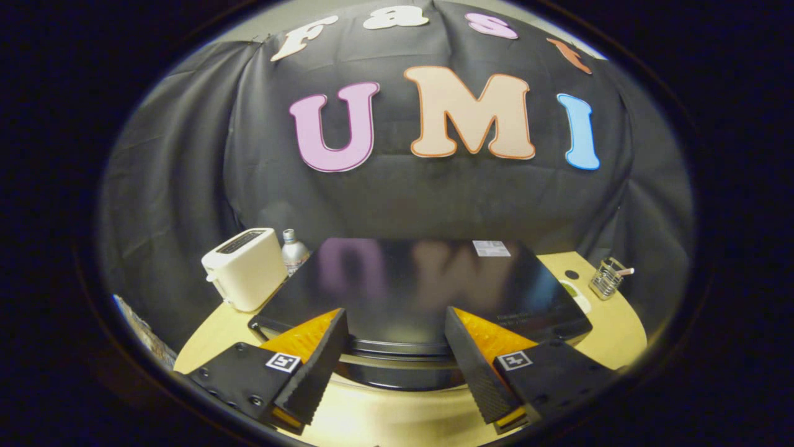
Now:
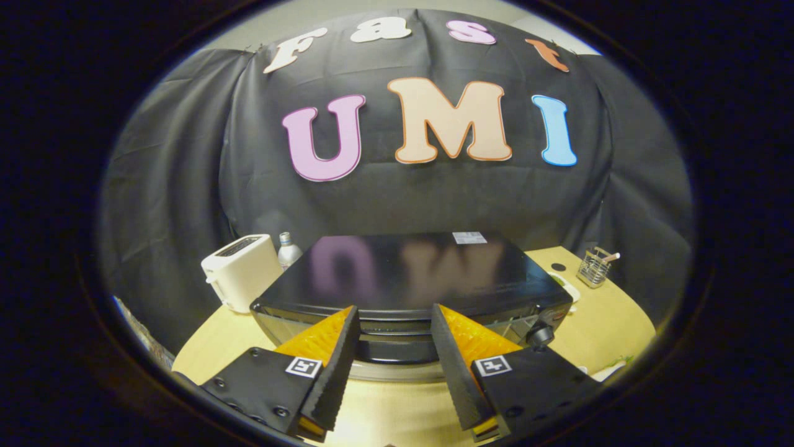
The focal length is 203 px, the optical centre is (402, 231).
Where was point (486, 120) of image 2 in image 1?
[510, 115]
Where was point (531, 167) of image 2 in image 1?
[553, 169]
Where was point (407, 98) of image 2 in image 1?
[425, 87]
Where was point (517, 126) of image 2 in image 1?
[541, 124]
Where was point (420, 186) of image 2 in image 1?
[436, 182]
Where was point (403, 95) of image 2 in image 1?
[421, 84]
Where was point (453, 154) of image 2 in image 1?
[473, 149]
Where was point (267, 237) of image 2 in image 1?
[271, 231]
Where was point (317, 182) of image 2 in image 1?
[326, 172]
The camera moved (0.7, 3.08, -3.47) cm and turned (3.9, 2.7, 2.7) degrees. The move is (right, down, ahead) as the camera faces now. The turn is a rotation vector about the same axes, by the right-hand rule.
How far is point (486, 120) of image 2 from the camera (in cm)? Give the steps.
Match in image 1: (510, 115)
Lens distortion: too large to triangulate
Estimated depth ~ 48.8 cm
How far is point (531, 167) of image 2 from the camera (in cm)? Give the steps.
Match in image 1: (553, 169)
Lens distortion: too large to triangulate
Estimated depth ~ 53.2 cm
